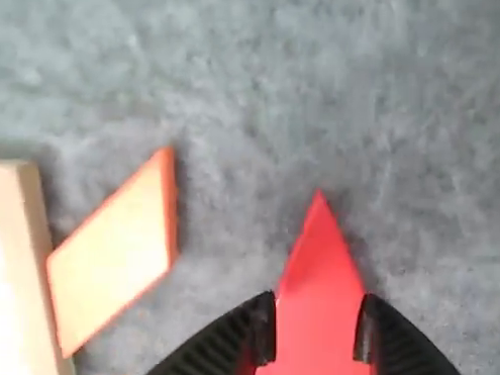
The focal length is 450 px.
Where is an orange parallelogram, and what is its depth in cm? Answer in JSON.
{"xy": [123, 249], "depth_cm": 13.0}
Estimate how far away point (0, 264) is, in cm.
13.6
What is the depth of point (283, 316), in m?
0.141
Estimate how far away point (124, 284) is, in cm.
13.4
